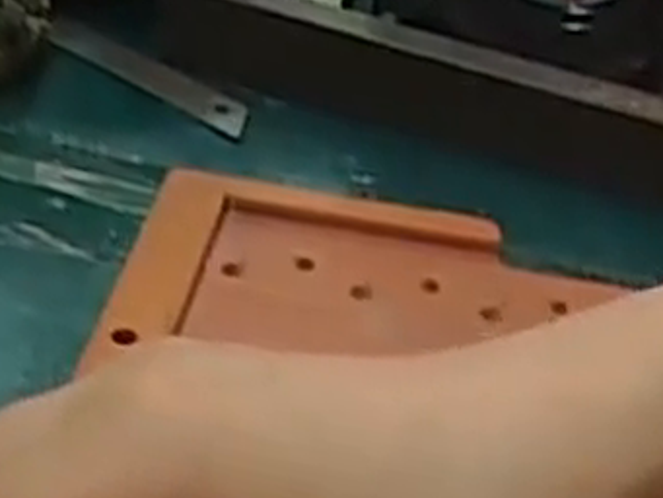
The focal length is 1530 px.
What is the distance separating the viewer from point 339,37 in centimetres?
47.4

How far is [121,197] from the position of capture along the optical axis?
440mm

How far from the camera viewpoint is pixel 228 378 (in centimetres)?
26.4

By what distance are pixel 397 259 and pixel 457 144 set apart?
0.243 feet

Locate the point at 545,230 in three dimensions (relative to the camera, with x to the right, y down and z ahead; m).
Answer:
(0.064, -0.006, 0.456)

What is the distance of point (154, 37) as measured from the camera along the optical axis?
500 mm

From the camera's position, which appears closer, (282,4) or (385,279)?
(385,279)

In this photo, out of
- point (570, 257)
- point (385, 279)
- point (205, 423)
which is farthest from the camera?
point (570, 257)

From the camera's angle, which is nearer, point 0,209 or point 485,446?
point 485,446

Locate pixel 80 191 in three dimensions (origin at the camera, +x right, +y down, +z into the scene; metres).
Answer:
(-0.072, -0.016, 0.439)

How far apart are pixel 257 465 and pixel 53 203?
0.195 meters

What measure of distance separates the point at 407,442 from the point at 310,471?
18 mm

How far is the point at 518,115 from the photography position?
46.1 centimetres

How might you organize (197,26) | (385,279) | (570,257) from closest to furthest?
(385,279) < (570,257) < (197,26)

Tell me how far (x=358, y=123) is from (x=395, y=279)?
0.293ft

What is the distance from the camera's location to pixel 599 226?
45.8 cm

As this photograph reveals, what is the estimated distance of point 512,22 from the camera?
1.672 ft

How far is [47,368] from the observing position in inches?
15.08

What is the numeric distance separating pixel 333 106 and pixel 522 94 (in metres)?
0.062

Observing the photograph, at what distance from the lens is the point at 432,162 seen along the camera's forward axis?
1.537 ft

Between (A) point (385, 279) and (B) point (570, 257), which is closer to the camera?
(A) point (385, 279)

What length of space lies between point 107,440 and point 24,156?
0.209 m

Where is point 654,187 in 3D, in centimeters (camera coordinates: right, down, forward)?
(9.6, -1.8, 45.6)
